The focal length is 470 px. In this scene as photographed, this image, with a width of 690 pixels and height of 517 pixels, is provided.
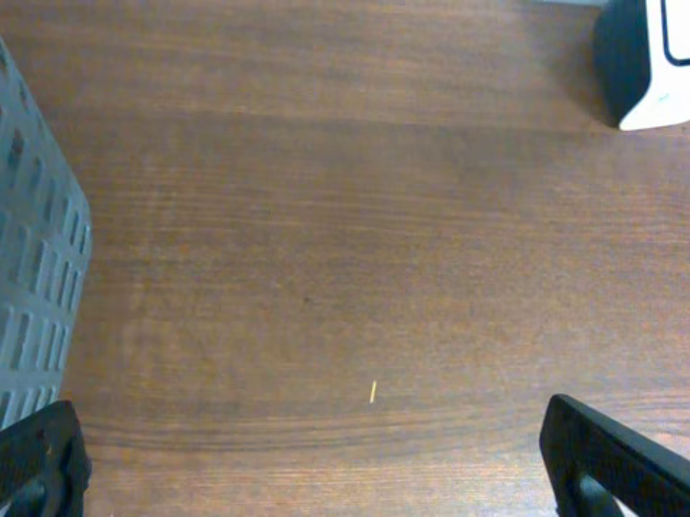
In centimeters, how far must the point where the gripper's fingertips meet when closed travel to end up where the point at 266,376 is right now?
26.0

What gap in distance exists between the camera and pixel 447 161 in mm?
415

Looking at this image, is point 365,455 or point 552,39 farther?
point 552,39

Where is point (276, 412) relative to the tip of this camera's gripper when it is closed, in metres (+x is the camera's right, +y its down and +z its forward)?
(-0.044, 0.079, 0.244)

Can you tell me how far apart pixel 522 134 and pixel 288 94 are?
0.706 ft

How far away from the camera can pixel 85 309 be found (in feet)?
1.101

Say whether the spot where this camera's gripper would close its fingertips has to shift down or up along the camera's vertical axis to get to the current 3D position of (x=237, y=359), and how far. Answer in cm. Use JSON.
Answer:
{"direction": "down", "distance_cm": 4.2}

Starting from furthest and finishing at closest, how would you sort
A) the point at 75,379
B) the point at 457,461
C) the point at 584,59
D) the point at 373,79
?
the point at 584,59 → the point at 373,79 → the point at 457,461 → the point at 75,379

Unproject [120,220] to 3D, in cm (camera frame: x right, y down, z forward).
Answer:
(-17.8, -3.0, 35.7)

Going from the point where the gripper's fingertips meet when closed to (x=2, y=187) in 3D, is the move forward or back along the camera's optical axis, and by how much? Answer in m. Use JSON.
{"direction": "forward", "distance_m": 0.104}

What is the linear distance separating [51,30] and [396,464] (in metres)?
0.461

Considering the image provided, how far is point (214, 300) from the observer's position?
0.353m

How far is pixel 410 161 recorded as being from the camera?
0.410 m

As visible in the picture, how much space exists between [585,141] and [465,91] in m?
0.121

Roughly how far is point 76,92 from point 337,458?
0.364 metres

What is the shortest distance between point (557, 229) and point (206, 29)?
35.8cm

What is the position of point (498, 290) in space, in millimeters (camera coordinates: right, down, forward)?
(124, 27, 391)

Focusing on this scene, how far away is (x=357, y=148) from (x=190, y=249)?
0.539ft

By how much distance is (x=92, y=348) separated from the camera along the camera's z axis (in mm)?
329

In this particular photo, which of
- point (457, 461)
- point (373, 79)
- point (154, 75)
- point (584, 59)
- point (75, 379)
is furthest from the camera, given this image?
point (584, 59)

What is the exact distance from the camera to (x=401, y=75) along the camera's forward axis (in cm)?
43.2

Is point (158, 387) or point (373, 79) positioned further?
point (373, 79)

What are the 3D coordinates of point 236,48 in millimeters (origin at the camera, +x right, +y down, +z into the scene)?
(-98, -189, 413)

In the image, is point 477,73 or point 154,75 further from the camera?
point 477,73

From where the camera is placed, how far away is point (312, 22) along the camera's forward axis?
0.433 meters

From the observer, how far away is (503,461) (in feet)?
1.163

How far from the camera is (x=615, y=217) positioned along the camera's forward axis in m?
0.426
